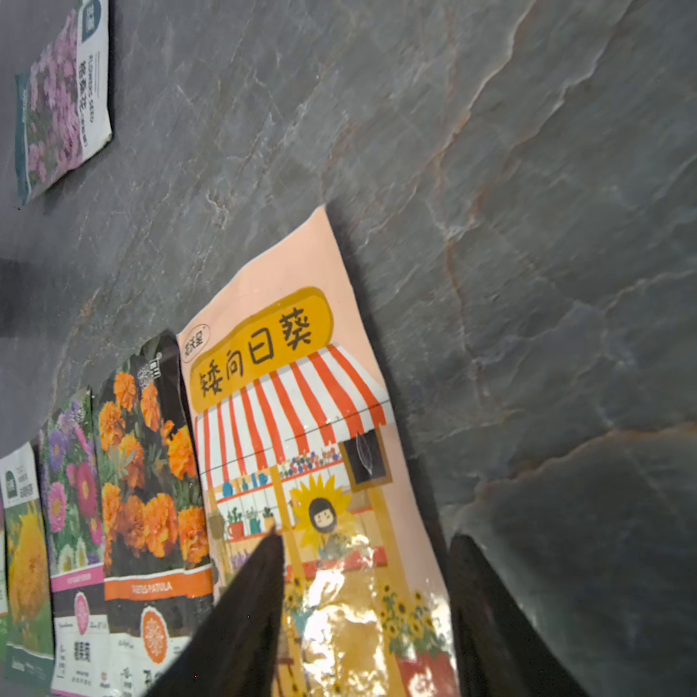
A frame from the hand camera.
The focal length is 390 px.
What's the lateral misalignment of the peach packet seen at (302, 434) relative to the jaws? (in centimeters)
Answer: Left 2.2 cm
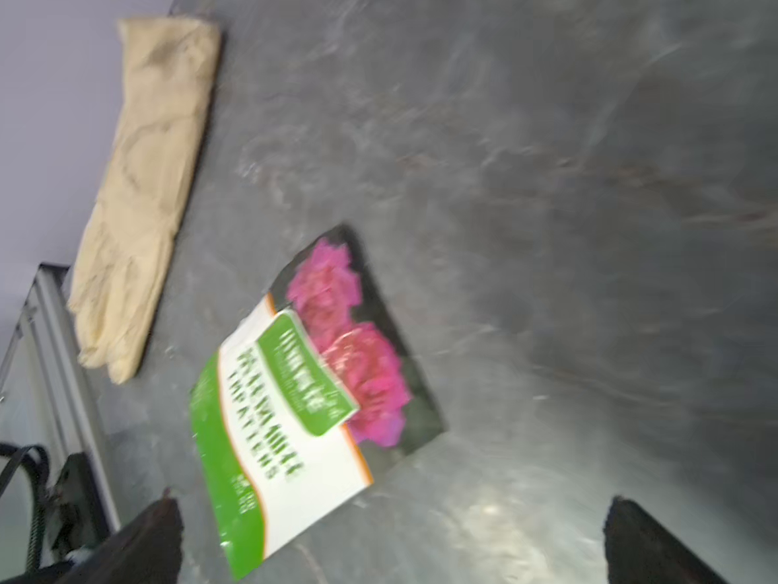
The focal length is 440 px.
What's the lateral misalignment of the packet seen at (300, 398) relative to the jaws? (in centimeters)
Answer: Left 4.2 cm
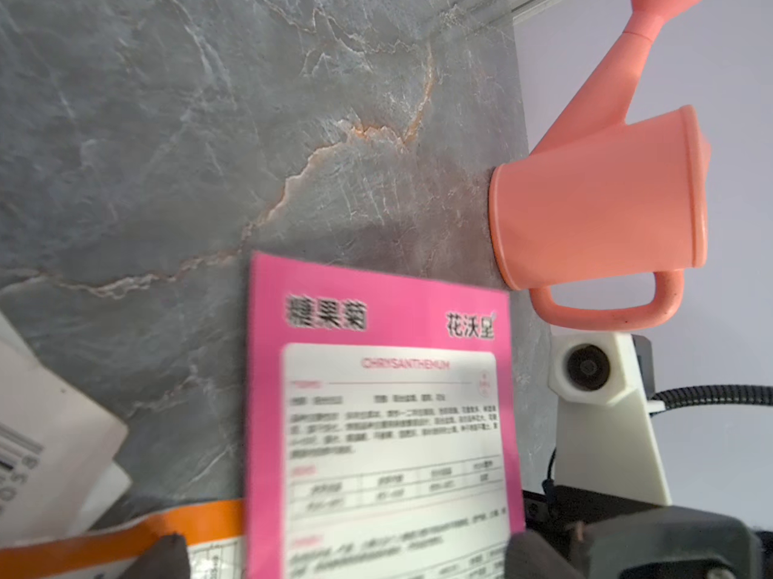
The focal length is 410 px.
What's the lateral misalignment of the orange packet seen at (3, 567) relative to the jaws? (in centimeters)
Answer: Left 6.1 cm
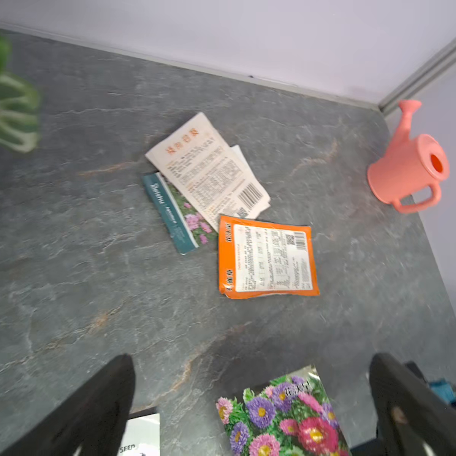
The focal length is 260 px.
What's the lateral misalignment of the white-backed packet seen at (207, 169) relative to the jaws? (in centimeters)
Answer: Left 6.0 cm
